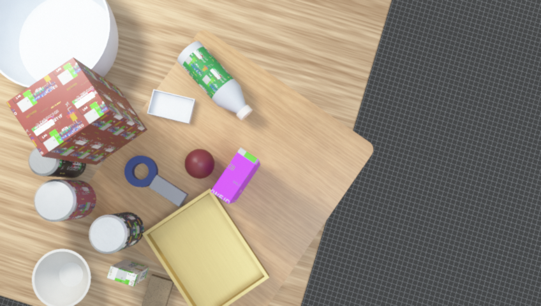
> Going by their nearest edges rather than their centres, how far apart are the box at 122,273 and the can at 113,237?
24 millimeters.
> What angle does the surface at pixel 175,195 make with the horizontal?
0°.
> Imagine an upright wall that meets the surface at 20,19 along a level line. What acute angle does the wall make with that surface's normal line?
74°.
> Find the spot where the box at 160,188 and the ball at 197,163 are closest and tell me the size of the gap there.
34 millimeters.
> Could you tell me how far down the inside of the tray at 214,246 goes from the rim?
26 millimeters.
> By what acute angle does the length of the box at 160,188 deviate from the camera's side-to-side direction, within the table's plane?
33°.
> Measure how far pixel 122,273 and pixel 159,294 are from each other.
103 millimeters.
